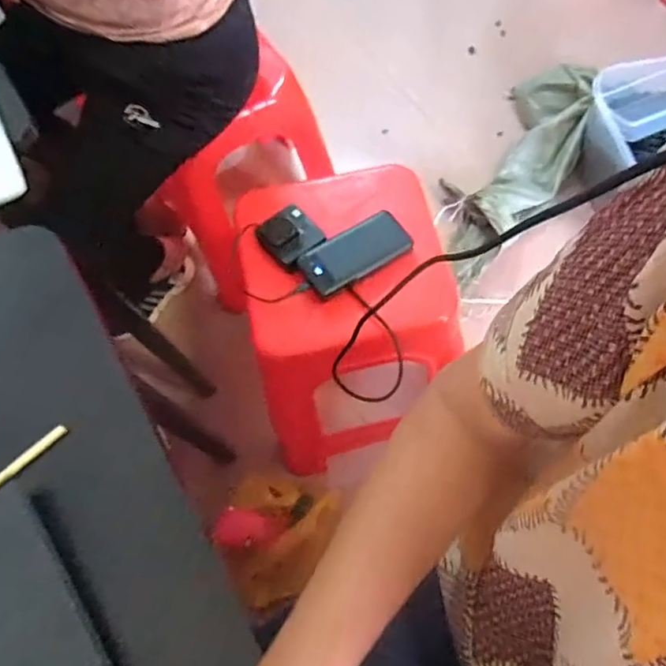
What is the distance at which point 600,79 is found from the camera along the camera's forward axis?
4.044 ft

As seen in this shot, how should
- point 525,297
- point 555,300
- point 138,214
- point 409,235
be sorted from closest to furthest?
point 555,300 < point 525,297 < point 409,235 < point 138,214

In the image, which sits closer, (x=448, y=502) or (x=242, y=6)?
(x=448, y=502)

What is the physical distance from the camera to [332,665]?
0.980 ft

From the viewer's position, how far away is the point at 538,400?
0.896 feet

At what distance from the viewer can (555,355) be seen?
255 mm

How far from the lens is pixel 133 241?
126.6 centimetres

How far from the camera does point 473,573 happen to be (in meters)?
0.420

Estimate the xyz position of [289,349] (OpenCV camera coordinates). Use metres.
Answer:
(-0.049, 0.023, 0.757)

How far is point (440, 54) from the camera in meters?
1.795

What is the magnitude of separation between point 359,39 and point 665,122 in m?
1.057

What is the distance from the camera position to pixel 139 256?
4.213 feet

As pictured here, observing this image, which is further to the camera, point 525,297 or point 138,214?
point 138,214

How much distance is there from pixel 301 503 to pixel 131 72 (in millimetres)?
801

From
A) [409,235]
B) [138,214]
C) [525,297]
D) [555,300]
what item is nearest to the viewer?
[555,300]

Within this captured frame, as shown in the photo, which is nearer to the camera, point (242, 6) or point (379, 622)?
point (379, 622)

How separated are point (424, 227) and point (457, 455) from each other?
49.3 cm

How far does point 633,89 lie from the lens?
1.234m

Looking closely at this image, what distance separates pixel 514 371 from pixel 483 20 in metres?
1.847

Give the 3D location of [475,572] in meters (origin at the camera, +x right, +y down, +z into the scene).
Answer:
(0.117, 0.190, 0.419)

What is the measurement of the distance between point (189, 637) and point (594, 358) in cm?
34.2

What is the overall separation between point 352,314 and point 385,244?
10.9cm

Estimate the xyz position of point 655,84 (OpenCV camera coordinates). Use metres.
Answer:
(0.788, -0.605, 1.205)
